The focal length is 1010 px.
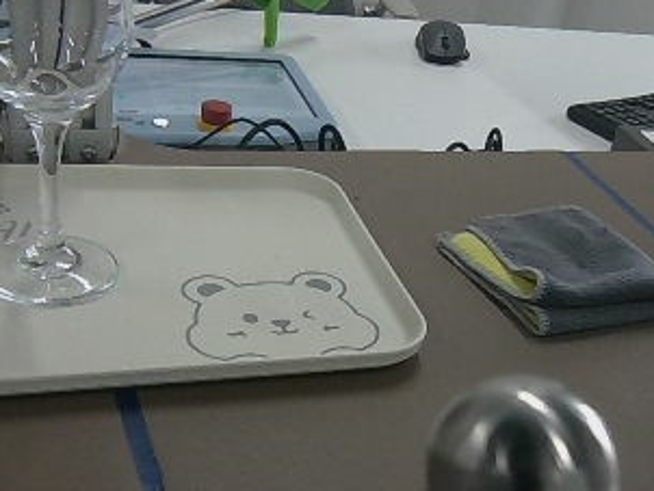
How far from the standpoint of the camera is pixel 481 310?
1.931 ft

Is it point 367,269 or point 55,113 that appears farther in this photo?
point 367,269

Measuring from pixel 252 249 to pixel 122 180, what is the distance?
11.0 cm

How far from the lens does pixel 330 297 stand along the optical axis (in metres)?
0.576

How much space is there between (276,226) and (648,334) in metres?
0.241

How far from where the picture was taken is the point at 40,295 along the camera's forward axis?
53.8 cm

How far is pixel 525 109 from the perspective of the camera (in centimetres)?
125.7

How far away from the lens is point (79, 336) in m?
0.516

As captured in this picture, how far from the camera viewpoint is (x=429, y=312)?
0.579m

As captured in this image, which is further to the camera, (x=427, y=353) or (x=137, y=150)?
(x=137, y=150)

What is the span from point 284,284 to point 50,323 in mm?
129

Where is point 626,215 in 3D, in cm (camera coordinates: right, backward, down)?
(22.5, -74.0, -2.3)

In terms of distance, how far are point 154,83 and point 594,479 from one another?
101.3 cm

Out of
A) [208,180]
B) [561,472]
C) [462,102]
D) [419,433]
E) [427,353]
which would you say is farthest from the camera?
[462,102]

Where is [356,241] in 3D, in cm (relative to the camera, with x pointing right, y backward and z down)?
(1.9, -63.6, -0.3)

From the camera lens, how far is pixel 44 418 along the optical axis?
1.503 feet

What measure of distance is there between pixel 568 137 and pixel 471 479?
44.62 inches

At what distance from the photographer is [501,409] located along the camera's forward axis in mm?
105

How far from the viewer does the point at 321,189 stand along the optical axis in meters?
0.690

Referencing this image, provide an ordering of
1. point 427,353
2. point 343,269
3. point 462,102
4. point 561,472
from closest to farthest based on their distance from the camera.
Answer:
point 561,472 → point 427,353 → point 343,269 → point 462,102

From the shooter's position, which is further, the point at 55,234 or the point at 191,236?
the point at 191,236

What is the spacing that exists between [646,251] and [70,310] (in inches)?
15.37

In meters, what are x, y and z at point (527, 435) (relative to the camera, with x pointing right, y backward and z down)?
(0.020, -0.101, 0.020)
